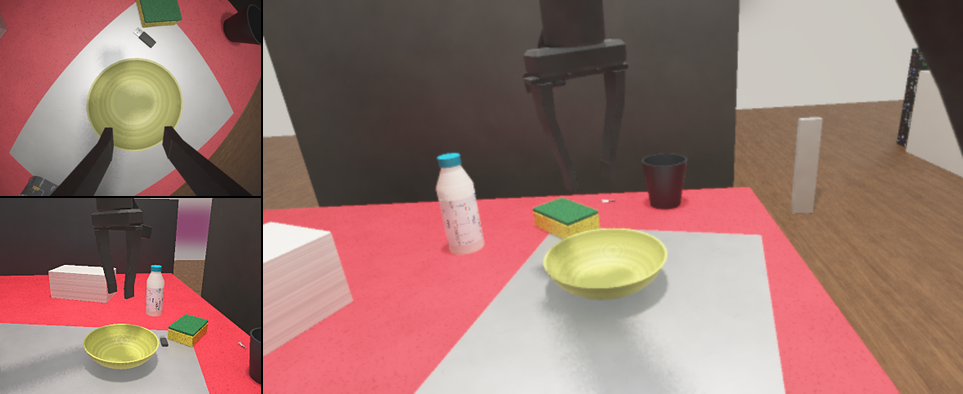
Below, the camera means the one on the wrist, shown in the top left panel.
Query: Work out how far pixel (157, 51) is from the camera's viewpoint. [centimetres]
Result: Looks like 22.5 cm.
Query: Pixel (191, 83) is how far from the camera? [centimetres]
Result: The camera is 24.3 cm from pixel (191, 83).
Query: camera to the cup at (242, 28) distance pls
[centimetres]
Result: 16.4 cm from the camera.
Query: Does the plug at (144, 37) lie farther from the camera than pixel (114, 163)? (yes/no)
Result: no
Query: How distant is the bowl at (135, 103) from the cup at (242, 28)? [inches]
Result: Close to 9.6 in.
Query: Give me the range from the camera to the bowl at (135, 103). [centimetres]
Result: Close to 23.9 cm.
